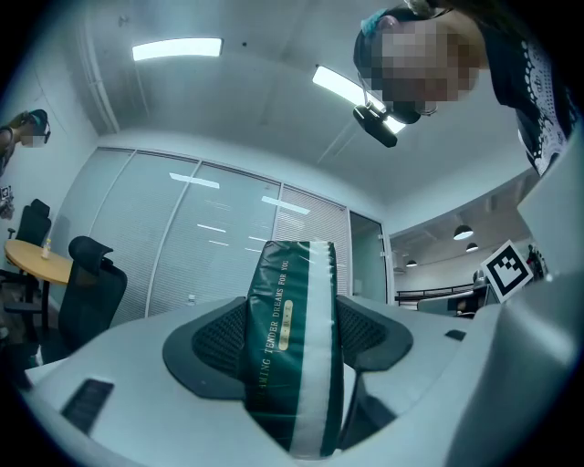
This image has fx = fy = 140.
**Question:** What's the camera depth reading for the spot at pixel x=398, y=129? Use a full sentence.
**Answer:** From the lens, the spot at pixel x=398, y=129 is about 117 centimetres away.

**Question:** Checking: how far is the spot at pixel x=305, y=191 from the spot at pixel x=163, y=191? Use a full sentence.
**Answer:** The actual distance between the spot at pixel x=305, y=191 and the spot at pixel x=163, y=191 is close to 177 centimetres.

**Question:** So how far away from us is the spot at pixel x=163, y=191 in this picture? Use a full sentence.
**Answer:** The estimated depth of the spot at pixel x=163, y=191 from the camera is 119 centimetres.

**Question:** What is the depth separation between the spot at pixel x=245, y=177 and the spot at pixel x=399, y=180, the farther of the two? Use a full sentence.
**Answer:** From the viewpoint, the spot at pixel x=399, y=180 is farther than the spot at pixel x=245, y=177 by approximately 67 centimetres.

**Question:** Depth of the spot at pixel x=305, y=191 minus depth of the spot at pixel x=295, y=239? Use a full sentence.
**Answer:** In this image, the spot at pixel x=305, y=191 is behind the spot at pixel x=295, y=239 by roughly 28 centimetres.

